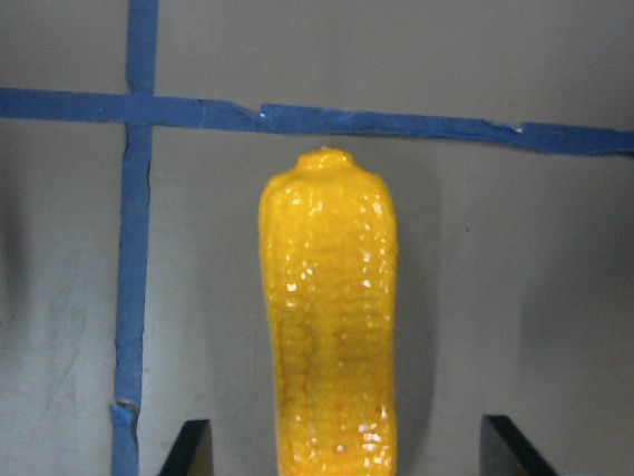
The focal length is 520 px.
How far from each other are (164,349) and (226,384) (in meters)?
0.026

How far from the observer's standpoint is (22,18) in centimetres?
17.4

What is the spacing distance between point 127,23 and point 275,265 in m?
0.099

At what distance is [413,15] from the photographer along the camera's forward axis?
17.5cm

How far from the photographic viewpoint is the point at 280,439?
0.514 ft

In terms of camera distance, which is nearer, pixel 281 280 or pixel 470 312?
pixel 281 280

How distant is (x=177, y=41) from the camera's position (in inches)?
6.89

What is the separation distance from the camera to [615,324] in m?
0.184

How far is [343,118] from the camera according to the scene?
17.8cm

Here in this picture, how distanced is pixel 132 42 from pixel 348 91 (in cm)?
7.5

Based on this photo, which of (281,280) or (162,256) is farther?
(162,256)

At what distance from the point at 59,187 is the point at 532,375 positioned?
0.179 meters

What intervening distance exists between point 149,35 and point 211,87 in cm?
2.7

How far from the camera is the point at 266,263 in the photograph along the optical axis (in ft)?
0.502

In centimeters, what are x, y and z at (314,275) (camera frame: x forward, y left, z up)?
(14.7, 0.1, -1.1)

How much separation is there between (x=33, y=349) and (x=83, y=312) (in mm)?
23

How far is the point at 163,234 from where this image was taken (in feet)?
0.593

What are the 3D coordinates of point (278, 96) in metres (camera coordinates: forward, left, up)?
(0.177, 0.013, 0.048)

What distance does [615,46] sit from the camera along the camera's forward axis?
17.7 centimetres

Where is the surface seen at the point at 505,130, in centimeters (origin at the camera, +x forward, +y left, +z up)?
(17.9, -6.4, 3.6)

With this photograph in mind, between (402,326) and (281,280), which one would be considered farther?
(402,326)
